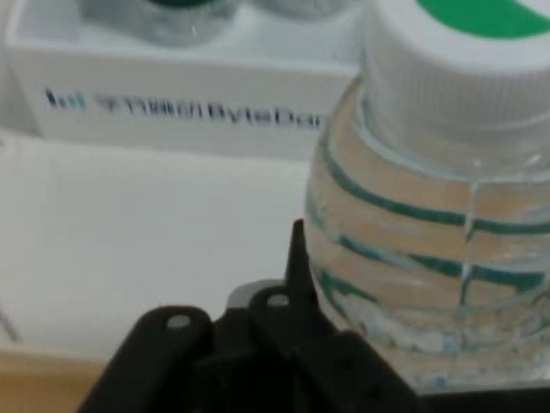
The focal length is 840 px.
In this photo, does point <214, 61> lie less than 80 cm from the point the shot was taken from?
Yes.
In this photo, does point <143, 395> lie less than 20 cm from the point the shot was taken from?
Yes.
In this photo, does point <288, 45> lie less than 70 cm from the point the shot was taken from?
Yes.
